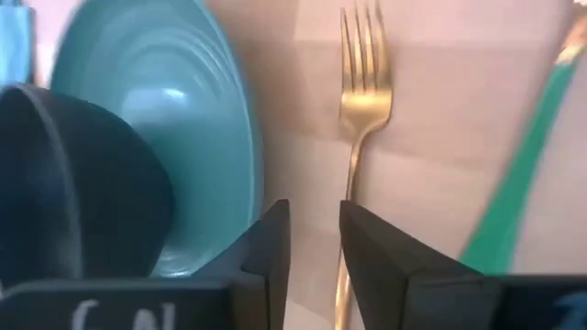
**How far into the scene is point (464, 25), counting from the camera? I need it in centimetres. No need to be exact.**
About 12 cm from the camera.

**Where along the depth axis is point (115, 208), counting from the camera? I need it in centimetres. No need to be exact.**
15 cm.

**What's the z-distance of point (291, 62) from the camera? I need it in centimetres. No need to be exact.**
16 cm or so.

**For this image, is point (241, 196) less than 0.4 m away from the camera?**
yes

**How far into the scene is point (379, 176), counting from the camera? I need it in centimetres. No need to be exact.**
Looks like 14 cm.

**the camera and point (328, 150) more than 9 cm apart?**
yes

